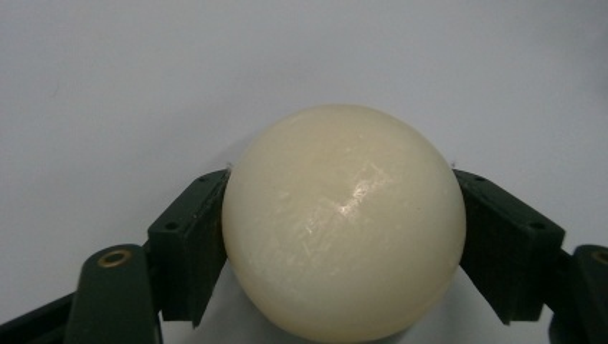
### Work out which of point (x=102, y=172) and the cream-coloured round soap-like ball at (x=344, y=221) is closer to the camera.
cream-coloured round soap-like ball at (x=344, y=221)

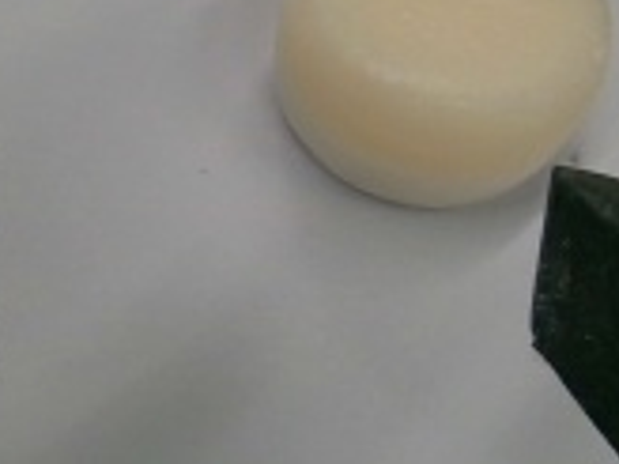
### Work out which of point (x=273, y=156) and point (x=213, y=454) is closer to the camera.
point (x=213, y=454)

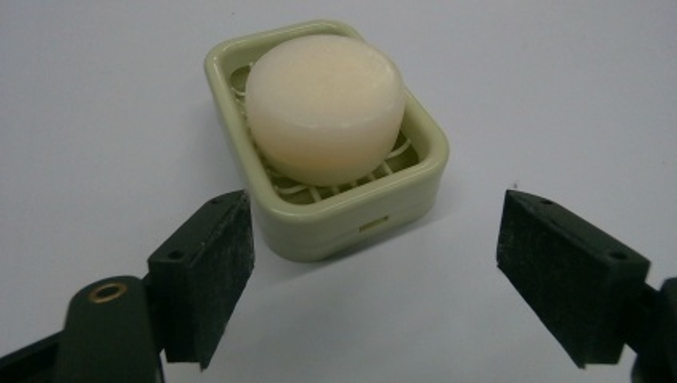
### Work out which of point (x=457, y=216) and point (x=273, y=195) is closer to the camera.
point (x=273, y=195)

